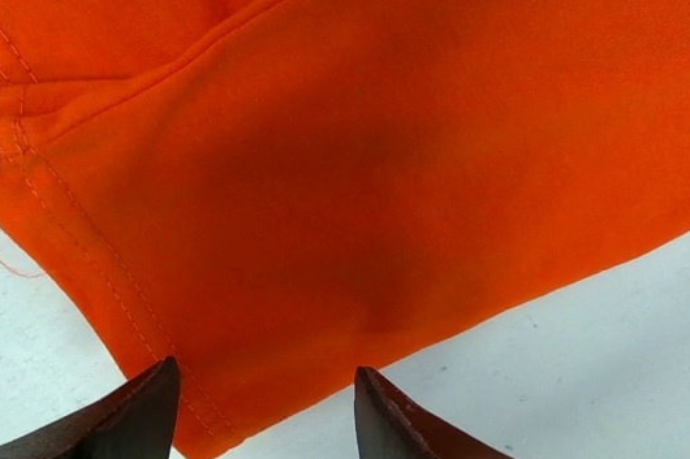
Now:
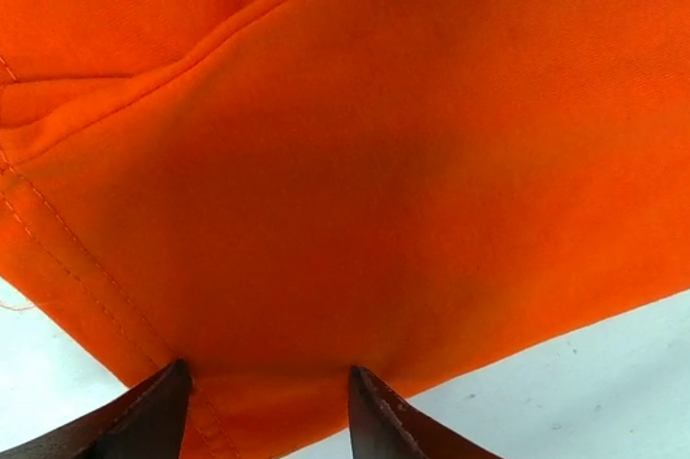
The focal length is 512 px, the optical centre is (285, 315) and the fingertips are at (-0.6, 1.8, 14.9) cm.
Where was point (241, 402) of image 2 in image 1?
[232, 375]
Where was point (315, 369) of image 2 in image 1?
[299, 340]
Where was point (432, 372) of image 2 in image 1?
[404, 344]
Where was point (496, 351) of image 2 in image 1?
[467, 321]
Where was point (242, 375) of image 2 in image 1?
[233, 345]
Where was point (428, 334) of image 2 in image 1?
[403, 309]
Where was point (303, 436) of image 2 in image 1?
[292, 404]
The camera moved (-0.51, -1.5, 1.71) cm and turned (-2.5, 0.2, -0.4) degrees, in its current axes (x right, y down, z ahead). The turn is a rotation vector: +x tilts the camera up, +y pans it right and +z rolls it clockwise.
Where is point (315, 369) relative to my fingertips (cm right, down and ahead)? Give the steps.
In image 1: (299, 340)
Lens distortion: small
Corrected for the turn = (299, 340) rotated by (2.5, -0.2, 0.4) degrees = (297, 318)
Parallax in y = 318 - 369 = -51 px
Pixels from centre = 318 - 315 = 3 px
Depth = (focal length × move down - pixels from centre × move ahead) / parallax = (512 × (-1.5) - 3 × 1.71) / (-51) = (-768 - 5.13) / (-51) = -773.13 / (-51) = 15.2 cm
Right of the camera = (x - centre x) × depth / focal length = (315 - 285) × 15.2 / 512 = 0.9 cm
Down from the camera = (y - centre y) × depth / focal length = (369 - 315) × 15.2 / 512 = 1.6 cm
From the fingertips = (right, down, depth) - fingertips = (0.9, 1.6, 15.2) - (-0.6, 1.8, 14.9) = (1.5, -0.2, 0.3) cm
If I closed now, would that point be between the fingertips? yes
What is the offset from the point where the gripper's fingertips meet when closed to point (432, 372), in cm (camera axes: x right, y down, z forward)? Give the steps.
In image 1: (404, 344)
Lens distortion: small
Corrected for the turn = (404, 344) rotated by (2.5, -0.2, 0.4) degrees = (402, 322)
Parallax in y = 322 - 372 = -50 px
Pixels from centre = 322 - 315 = 7 px
Depth = (focal length × move down - pixels from centre × move ahead) / parallax = (512 × (-1.5) - 7 × 1.71) / (-50) = (-768 - 11.97) / (-50) = -779.97 / (-50) = 15.6 cm
Right of the camera = (x - centre x) × depth / focal length = (432 - 285) × 15.6 / 512 = 4.5 cm
Down from the camera = (y - centre y) × depth / focal length = (372 - 315) × 15.6 / 512 = 1.7 cm
From the fingertips = (right, down, depth) - fingertips = (4.5, 1.7, 15.6) - (-0.6, 1.8, 14.9) = (5.1, -0.1, 0.7) cm
If I closed now, would that point be between the fingertips? no
